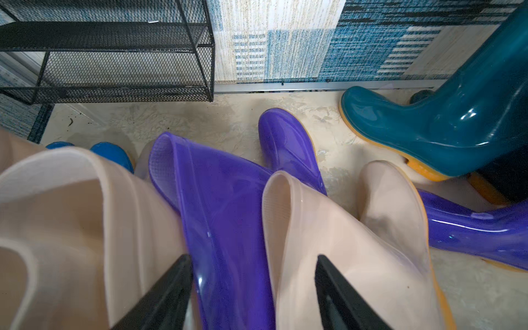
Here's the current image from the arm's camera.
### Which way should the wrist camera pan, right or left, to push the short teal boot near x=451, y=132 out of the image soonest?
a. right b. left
b

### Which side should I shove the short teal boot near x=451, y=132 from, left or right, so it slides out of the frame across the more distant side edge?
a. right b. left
a

